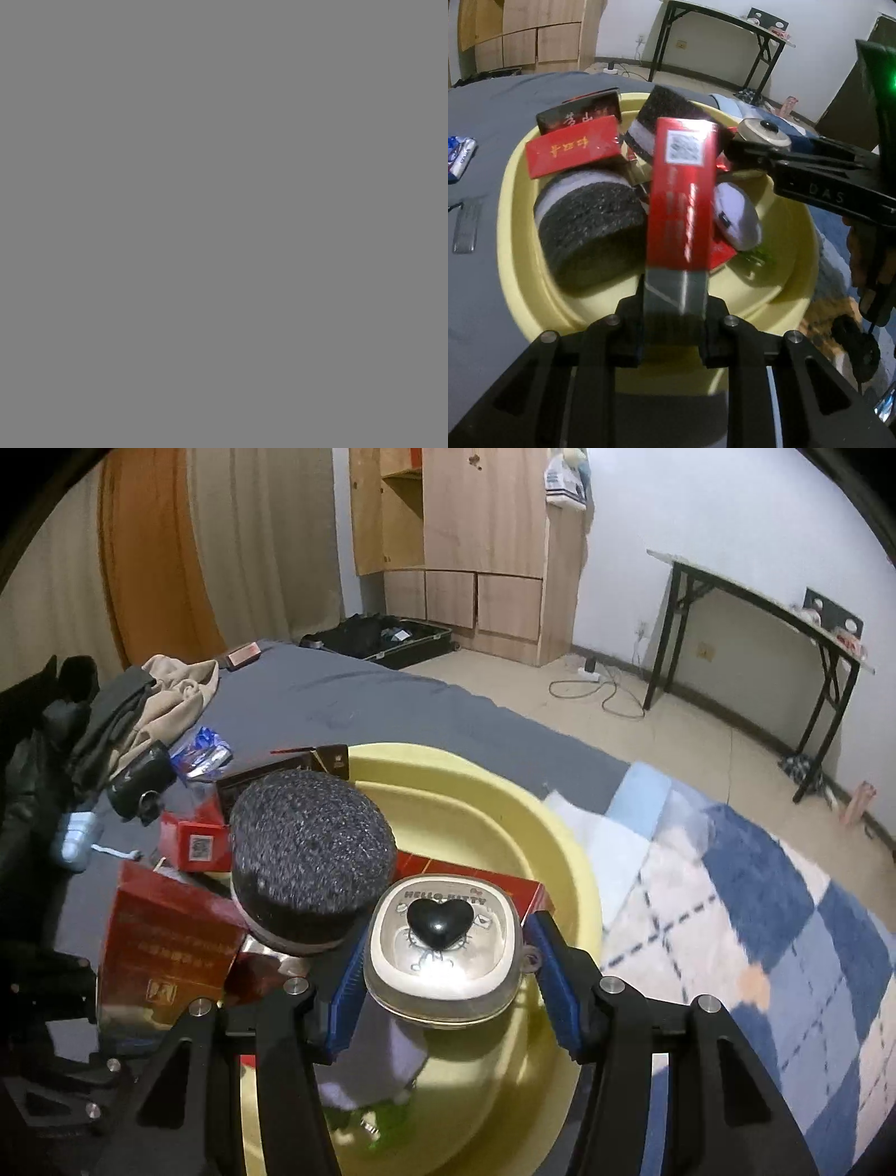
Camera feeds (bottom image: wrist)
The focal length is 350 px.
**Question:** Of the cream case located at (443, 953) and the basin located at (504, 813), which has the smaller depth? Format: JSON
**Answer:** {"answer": "cream case"}

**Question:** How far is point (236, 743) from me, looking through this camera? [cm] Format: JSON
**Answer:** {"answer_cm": 32.6}

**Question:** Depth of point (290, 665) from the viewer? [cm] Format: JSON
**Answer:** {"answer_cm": 45.3}

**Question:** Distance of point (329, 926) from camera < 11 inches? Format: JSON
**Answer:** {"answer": true}

